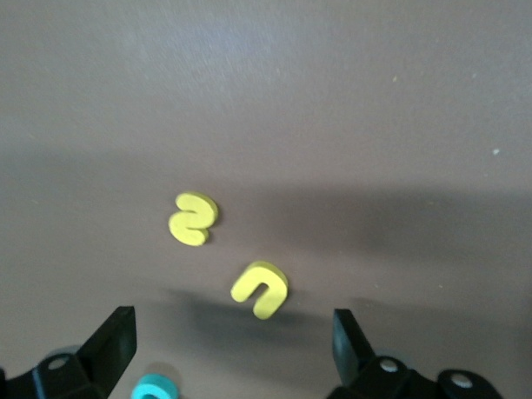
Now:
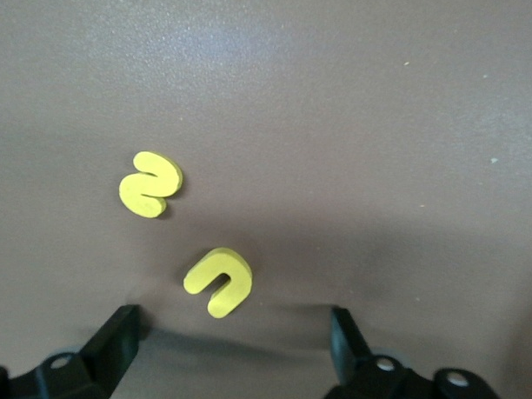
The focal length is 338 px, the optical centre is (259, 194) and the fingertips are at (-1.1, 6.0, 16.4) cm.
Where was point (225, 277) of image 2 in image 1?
[264, 286]
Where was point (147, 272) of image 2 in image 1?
[200, 287]
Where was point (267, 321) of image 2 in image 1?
[306, 317]
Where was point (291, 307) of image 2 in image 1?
[325, 303]
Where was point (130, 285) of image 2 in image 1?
[188, 297]
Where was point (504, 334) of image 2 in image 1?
out of view
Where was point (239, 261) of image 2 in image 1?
[274, 272]
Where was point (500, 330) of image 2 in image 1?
[528, 307]
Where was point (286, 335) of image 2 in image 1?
[324, 327]
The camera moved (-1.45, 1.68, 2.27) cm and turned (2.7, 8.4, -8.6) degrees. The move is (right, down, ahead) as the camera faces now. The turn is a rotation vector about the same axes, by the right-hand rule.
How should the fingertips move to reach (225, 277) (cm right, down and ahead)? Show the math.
Same point in image 1: (264, 286)
Lens distortion: small
With the camera's turn undone = (264, 286) rotated by (-2.7, -8.4, 8.6) degrees = (199, 300)
Shift in x = 199 - 225 = -26 px
Pixels from centre = 199 - 259 = -60 px
Depth = (focal length * move right - pixels from centre * move ahead) / shift = (338 * (-1.45) - (-60) * 2.27) / (-26) = (-490.1 - (-136.2)) / (-26) = -353.9 / (-26) = 13.6 cm
Right of the camera = (x - centre x) * depth / focal length = (225 - 259) * 13.6 / 338 = -1.4 cm
Down from the camera = (y - centre y) * depth / focal length = (277 - 194) * 13.6 / 338 = 3.3 cm
Offset = (right, down, depth) - fingertips = (-1.4, 3.3, 13.6) - (-1.1, 6.0, 16.4) = (-0.3, -2.7, -2.8) cm
Between the fingers? no
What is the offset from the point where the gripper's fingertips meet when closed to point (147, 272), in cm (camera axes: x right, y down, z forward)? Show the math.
Same point in image 1: (200, 287)
Lens distortion: small
With the camera's turn undone = (200, 287) rotated by (-2.7, -8.4, 8.6) degrees = (131, 294)
Shift in y = 294 - 272 = 22 px
Pixels from centre = 294 - 194 = 100 px
Depth = (focal length * move down - pixels from centre * move ahead) / shift = (338 * 1.68 - 100 * 2.27) / 22 = (567.84 - 227) / 22 = 340.84 / 22 = 15.5 cm
Right of the camera = (x - centre x) * depth / focal length = (147 - 259) * 15.5 / 338 = -5.1 cm
Down from the camera = (y - centre y) * depth / focal length = (272 - 194) * 15.5 / 338 = 3.6 cm
Offset = (right, down, depth) - fingertips = (-5.1, 3.6, 15.5) - (-1.1, 6.0, 16.4) = (-4.0, -2.4, -0.9) cm
Between the fingers? no
